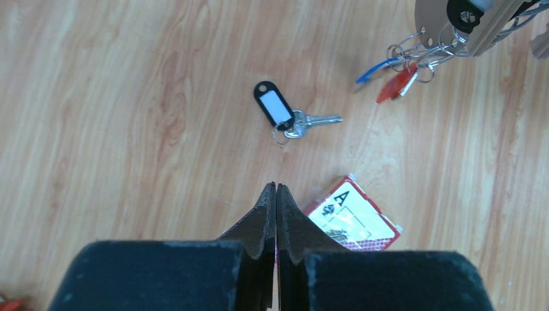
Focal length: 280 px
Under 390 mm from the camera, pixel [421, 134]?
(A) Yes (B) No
(A) Yes
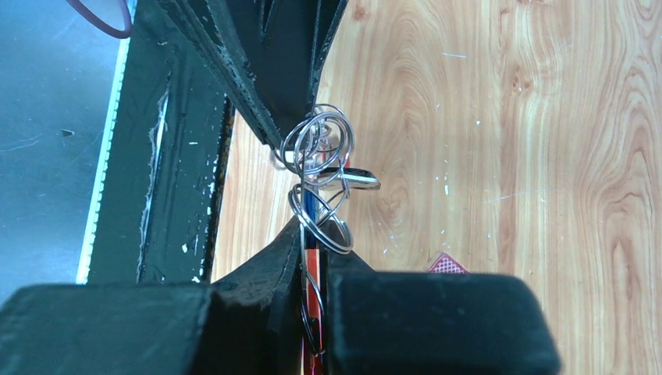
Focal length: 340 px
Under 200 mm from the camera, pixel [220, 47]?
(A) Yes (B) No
(A) Yes
